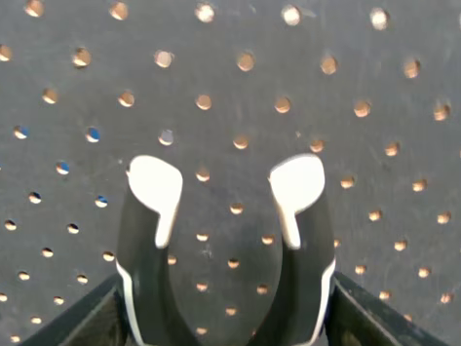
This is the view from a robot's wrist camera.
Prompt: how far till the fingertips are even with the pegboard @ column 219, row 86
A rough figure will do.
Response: 4 cm.

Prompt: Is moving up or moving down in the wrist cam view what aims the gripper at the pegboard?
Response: Up.

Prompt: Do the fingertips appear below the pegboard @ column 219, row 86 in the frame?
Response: Yes.

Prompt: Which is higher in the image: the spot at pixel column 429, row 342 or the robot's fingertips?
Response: The robot's fingertips.

